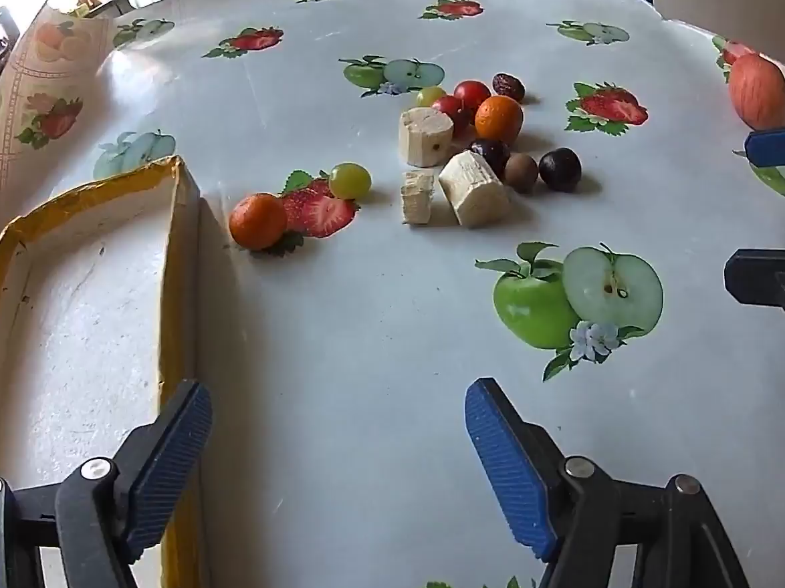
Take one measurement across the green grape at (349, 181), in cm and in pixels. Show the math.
Actual size ≈ 2.7 cm
Opposite edges: (328, 181), (371, 181)
Size in pixels = 371 - 328 = 43 px
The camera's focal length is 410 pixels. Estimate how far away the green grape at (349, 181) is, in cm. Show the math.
Distance from the camera = focal length * actual size / size in pixels = 410 * 2.7 / 43 = 25.7 cm
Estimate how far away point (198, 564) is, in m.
0.13
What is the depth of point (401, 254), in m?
0.22
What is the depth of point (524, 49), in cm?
33.8
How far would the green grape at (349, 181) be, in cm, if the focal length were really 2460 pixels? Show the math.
Distance from the camera = focal length * actual size / size in pixels = 2460 * 2.7 / 43 = 154.5 cm
